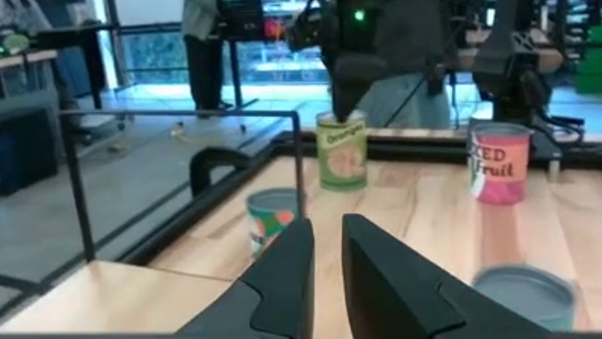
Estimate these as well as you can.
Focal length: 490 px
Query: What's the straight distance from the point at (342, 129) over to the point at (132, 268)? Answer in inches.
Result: My estimate is 13.1 inches.
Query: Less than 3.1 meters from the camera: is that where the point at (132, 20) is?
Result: no
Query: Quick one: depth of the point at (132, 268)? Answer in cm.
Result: 40.8 centimeters.
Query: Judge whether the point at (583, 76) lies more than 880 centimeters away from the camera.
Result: no
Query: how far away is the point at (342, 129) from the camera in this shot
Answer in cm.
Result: Its depth is about 64.1 centimeters.
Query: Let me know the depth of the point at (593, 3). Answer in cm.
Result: 244.8 centimeters.
